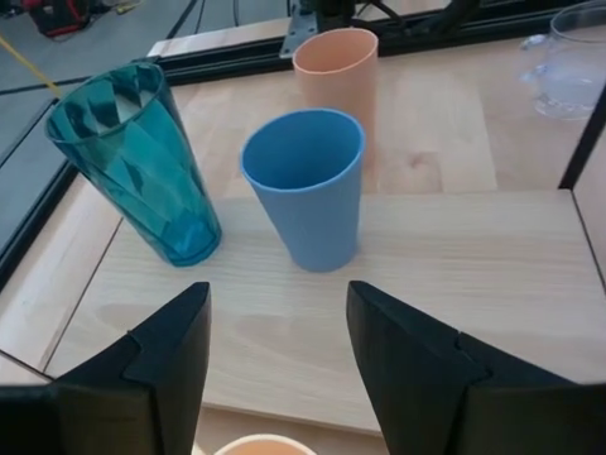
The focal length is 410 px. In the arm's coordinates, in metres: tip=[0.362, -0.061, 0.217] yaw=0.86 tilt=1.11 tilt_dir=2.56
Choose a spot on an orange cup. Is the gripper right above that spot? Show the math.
Orange cup: pixel (336, 56)
Where the gripper would land: below the image
Gap right in the image ≈ 0.058 m
Gap up in the image ≈ 0.345 m
Image right, in the arm's axes = (cos(yaw), sin(yaw)) = (cos(0.86), sin(0.86)) = (0.652, 0.758)
Image up, in the arm's axes = (-sin(yaw), cos(yaw)) = (-0.758, 0.652)
Move = gap right × image right + gap up × image up = 0.058 × (0.652, 0.758) + 0.345 × (-0.758, 0.652) = (-0.224, 0.269) m
New position = tip + move = (0.362, -0.061) + (-0.224, 0.269) = (0.138, 0.208) m
Distance to move = √((-0.224)² + 0.269²) = 0.350 m
Lined up (within 0.02 m)? 0.350 ≥ 0.02, so no
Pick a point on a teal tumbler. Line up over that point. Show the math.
Teal tumbler: pixel (115, 111)
Where the gripper would land: below the image
Gap right in the image ≈ -0.125 m
Gap up in the image ≈ 0.223 m
Image right, in the arm's axes = (cos(yaw), sin(yaw)) = (cos(0.86), sin(0.86)) = (0.652, 0.758)
Image up, in the arm's axes = (-sin(yaw), cos(yaw)) = (-0.758, 0.652)
Move = gap right × image right + gap up × image up = -0.125 × (0.652, 0.758) + 0.223 × (-0.758, 0.652) = (-0.251, 0.051) m
New position = tip + move = (0.362, -0.061) + (-0.251, 0.051) = (0.111, -0.010) m
Distance to move = √((-0.251)² + 0.051²) = 0.256 m
Already lined up (within 0.02 m)? 0.256 ≥ 0.02, so no
